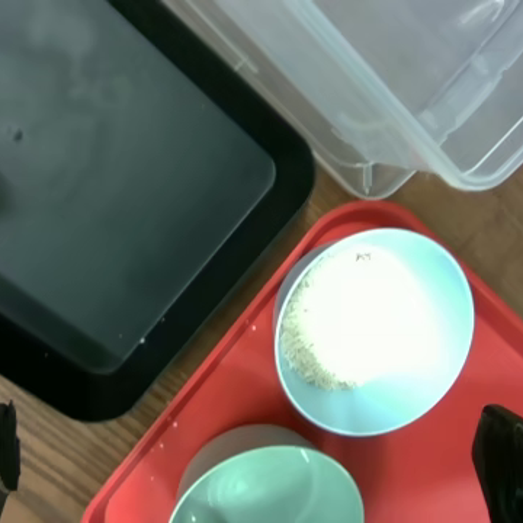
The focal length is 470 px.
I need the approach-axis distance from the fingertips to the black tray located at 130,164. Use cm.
about 18.4 cm
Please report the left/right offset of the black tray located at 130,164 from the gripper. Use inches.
left by 2.6 in
